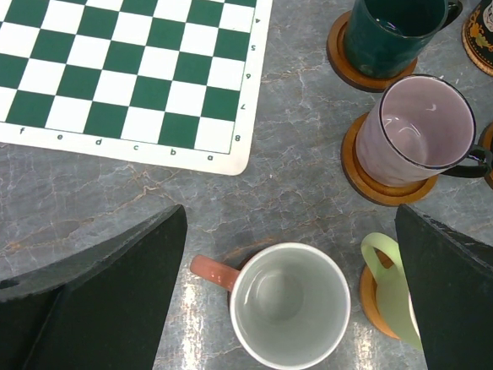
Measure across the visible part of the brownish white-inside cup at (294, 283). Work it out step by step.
Physical size ≈ 7.9 cm
Edges: (232, 326), (331, 259)
Size in the image = √((331 − 232)² + (326 − 259)²) = 120 px
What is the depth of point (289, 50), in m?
0.424
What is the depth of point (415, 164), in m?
0.302
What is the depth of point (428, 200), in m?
0.396
